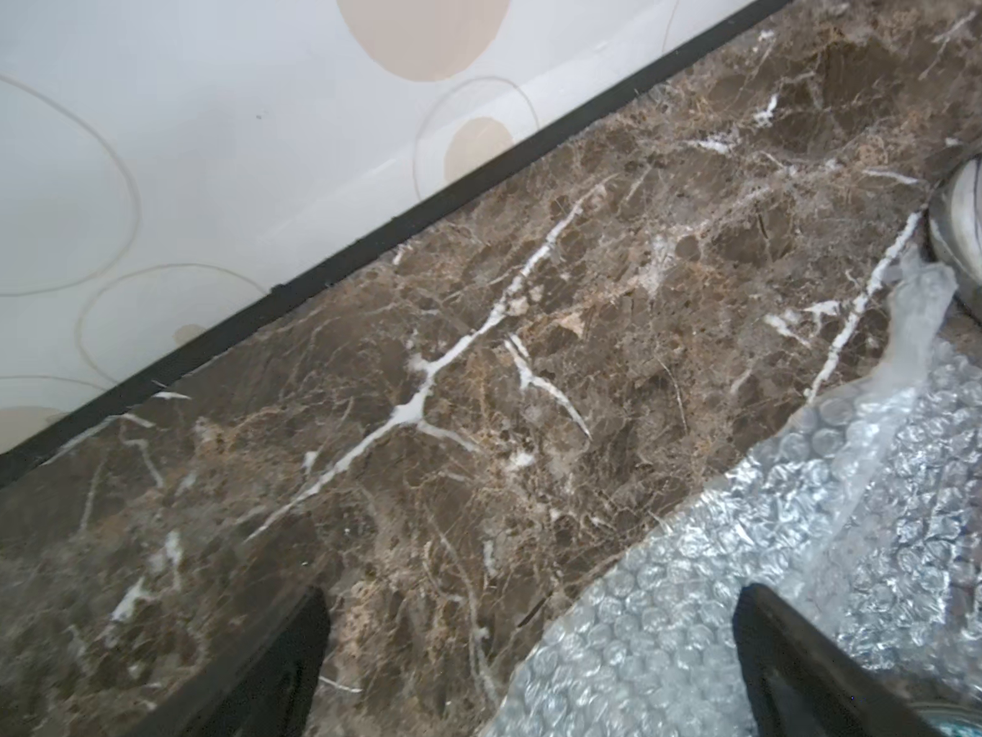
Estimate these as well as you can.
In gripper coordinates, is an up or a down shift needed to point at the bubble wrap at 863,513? Down.
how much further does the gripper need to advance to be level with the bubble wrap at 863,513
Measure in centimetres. 9.1 centimetres.
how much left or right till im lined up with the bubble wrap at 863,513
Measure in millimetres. Right by 165 millimetres.
